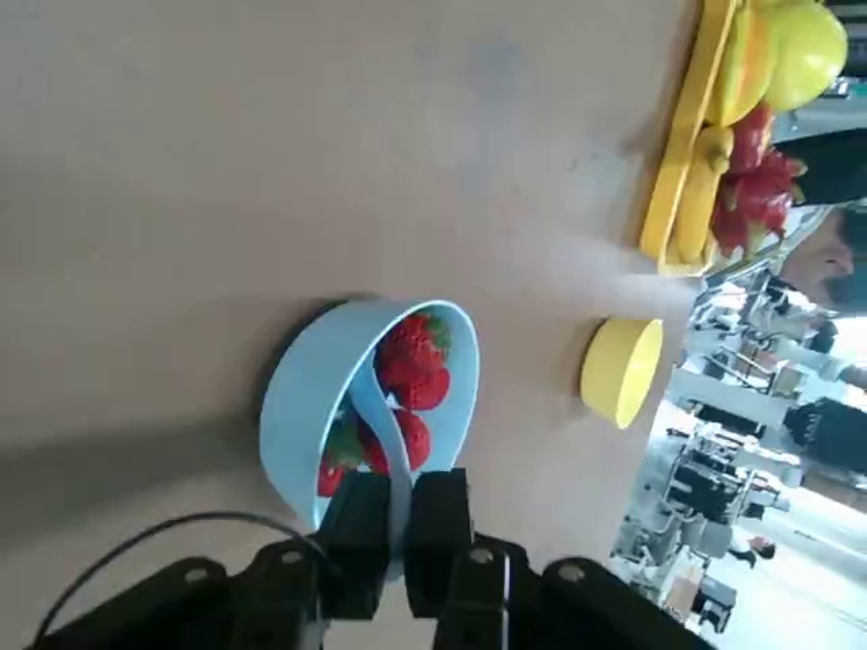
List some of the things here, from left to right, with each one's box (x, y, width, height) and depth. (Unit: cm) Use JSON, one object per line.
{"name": "light blue bowl", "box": [260, 299, 220, 249], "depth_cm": 19.7}
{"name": "red strawberry", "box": [325, 406, 38, 63], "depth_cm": 22.0}
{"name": "red strawberry", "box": [375, 347, 49, 46], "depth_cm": 24.3}
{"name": "red strawberry", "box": [378, 311, 73, 59], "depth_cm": 24.3}
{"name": "red strawberry", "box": [392, 367, 58, 43], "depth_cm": 25.3}
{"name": "yellow cup", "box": [580, 318, 84, 111], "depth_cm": 49.2}
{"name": "yellow tray", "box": [639, 0, 99, 276], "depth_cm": 48.5}
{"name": "yellow banana", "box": [673, 126, 61, 137], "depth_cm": 47.8}

